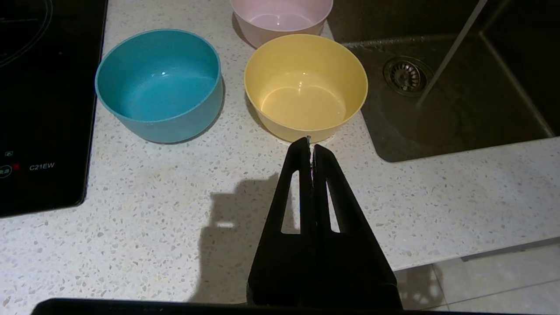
Is it the case that the spot at (80, 266) lies farther from the camera than the yellow bowl @ (306, 85)?
(A) Yes
(B) No
B
Is it the case that the spot at (231, 58) lies farther from the camera than the spot at (110, 268)?
(A) No
(B) Yes
B
Is it the case that the spot at (141, 208) lies farther from the camera than the blue bowl @ (161, 82)?
(A) Yes
(B) No
B
Is it the case that the spot at (292, 14) lies farther from the camera than the spot at (458, 233)?
(A) Yes
(B) No
A
The spot at (253, 142) is how far from the camera?
(A) 26 inches
(B) 12 inches
B
Estimate the distance that separates the blue bowl @ (161, 82) and the yellow bowl @ (306, 85).
(A) 7 inches
(B) 3 inches
A
